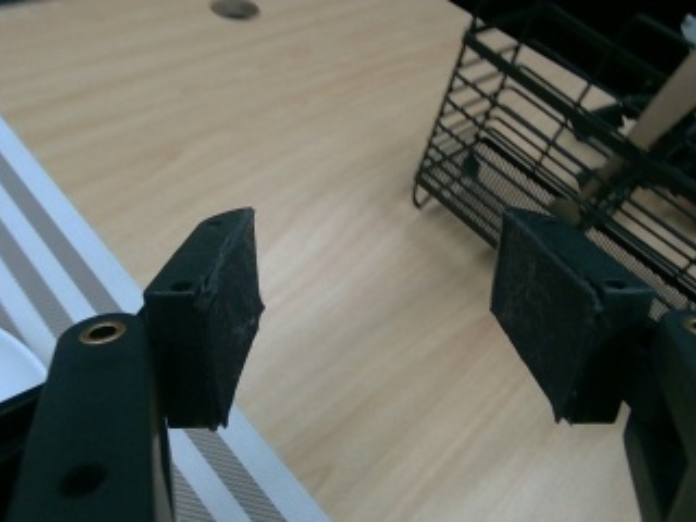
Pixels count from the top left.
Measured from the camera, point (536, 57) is 52.1 cm away.
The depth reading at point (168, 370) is 7.7 cm.
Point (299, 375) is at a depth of 25.3 cm.
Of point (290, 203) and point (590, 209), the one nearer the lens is point (590, 209).
